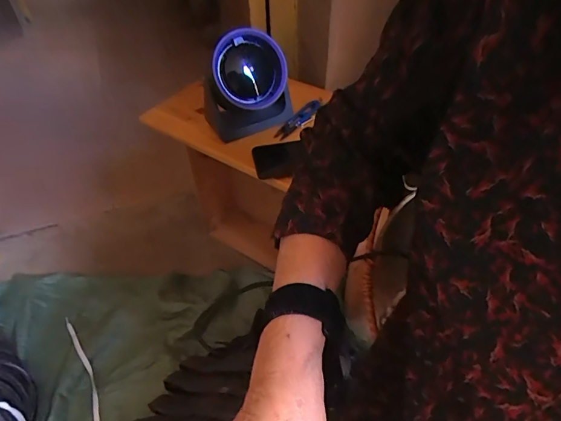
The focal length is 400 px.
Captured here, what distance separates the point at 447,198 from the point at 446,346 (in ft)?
0.32

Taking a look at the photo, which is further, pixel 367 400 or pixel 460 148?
pixel 367 400

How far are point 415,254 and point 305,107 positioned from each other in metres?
0.51

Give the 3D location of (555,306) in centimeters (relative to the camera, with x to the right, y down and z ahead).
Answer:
(12.8, 4.5, 18.8)

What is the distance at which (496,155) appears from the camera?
0.21 metres

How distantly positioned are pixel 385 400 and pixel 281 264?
0.14 metres

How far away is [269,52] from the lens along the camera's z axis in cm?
66.1

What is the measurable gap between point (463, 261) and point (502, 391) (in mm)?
67

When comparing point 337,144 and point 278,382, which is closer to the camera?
point 278,382

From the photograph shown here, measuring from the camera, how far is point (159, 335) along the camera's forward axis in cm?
84.8

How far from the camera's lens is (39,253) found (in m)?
1.07

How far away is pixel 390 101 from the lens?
28.6 cm

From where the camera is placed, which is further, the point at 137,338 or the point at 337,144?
the point at 137,338

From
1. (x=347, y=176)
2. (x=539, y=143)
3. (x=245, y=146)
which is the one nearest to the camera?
(x=539, y=143)

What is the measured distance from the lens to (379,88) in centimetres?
28.9

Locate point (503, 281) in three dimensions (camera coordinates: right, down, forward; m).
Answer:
(0.115, 0.036, 0.208)

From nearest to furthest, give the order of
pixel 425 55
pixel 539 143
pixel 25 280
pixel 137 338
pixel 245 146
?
pixel 539 143 → pixel 425 55 → pixel 245 146 → pixel 137 338 → pixel 25 280

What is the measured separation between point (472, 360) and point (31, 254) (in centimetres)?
114.2

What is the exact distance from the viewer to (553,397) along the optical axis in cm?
18.5

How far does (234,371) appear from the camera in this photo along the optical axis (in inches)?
26.04

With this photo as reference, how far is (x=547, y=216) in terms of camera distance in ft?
0.61

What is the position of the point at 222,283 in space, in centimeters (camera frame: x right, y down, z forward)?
(-13.0, 16.4, 90.8)

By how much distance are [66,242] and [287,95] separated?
76.6 cm
